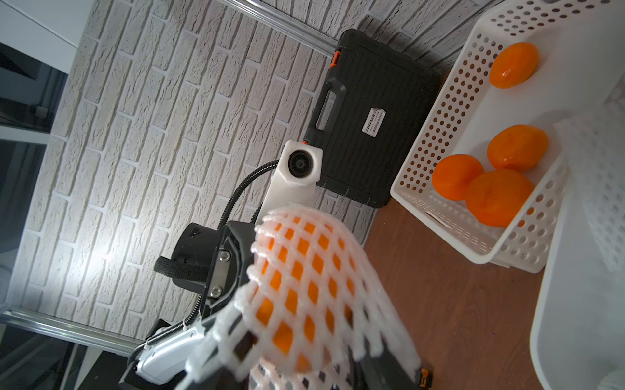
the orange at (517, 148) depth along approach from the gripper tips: 217 mm
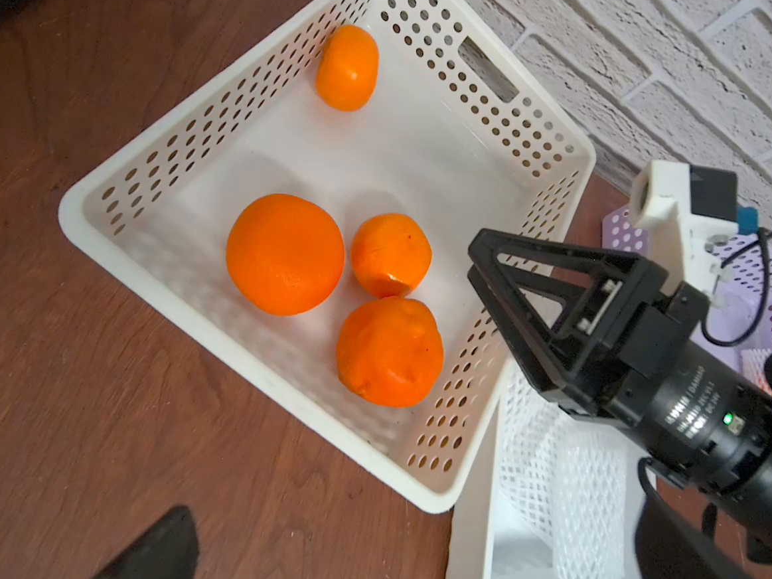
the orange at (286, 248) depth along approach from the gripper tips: 194 mm
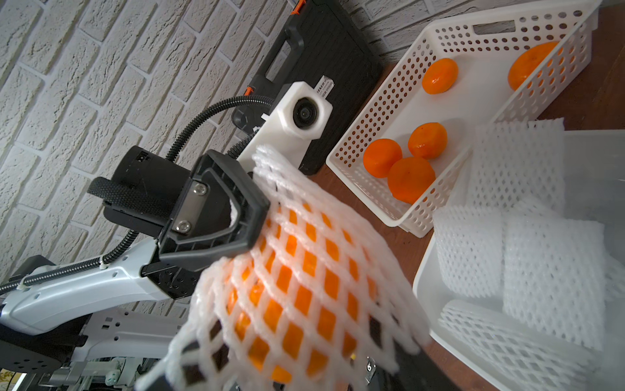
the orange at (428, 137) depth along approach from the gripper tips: 303 mm
